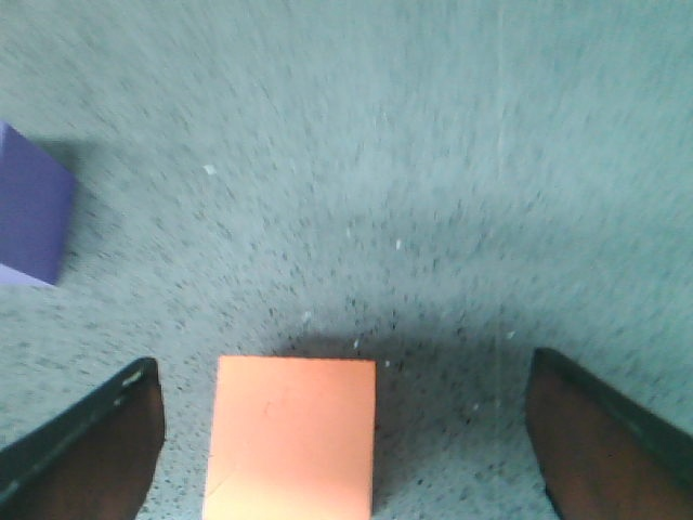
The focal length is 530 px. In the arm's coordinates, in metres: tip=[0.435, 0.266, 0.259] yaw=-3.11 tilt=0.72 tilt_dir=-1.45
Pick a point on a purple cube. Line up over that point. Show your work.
Purple cube: at (30, 217)
Spot straight below the gripper: (374, 414)
Error right in the picture ≈ -0.156 m
Error up in the picture ≈ 0.092 m
Picture right, in the arm's axes = (cos(yaw), sin(yaw)) = (cos(-3.11), sin(-3.11)) = (-1.000, -0.032)
Picture up, in the arm's axes = (-sin(yaw), cos(yaw)) = (0.032, -1.000)
Move = error right × picture right + error up × picture up = -0.156 × (-1.000, -0.032) + 0.092 × (0.032, -1.000) = (0.159, -0.087) m
Target = tip + move = (0.435, 0.266) + (0.159, -0.087) = (0.594, 0.179) m
Distance to move = √(0.159² + (-0.087)²) = 0.181 m
Lined up already (within 0.02 m)? 0.181 ≥ 0.02, so no
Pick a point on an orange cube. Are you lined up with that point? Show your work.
Orange cube: at (293, 434)
Spot straight below the gripper: (374, 414)
Error right in the picture ≈ -0.028 m
Error up in the picture ≈ -0.006 m
Picture right, in the arm's axes = (cos(yaw), sin(yaw)) = (cos(-3.11), sin(-3.11)) = (-1.000, -0.032)
Picture up, in the arm's axes = (-sin(yaw), cos(yaw)) = (0.032, -1.000)
Move = error right × picture right + error up × picture up = -0.028 × (-1.000, -0.032) + (-0.006) × (0.032, -1.000) = (0.028, 0.007) m
Target = tip + move = (0.435, 0.266) + (0.028, 0.007) = (0.463, 0.273) m
Distance to move = √(0.028² + 0.007²) = 0.029 m
Lined up (within 0.02 m)? 0.029 ≥ 0.02, so no
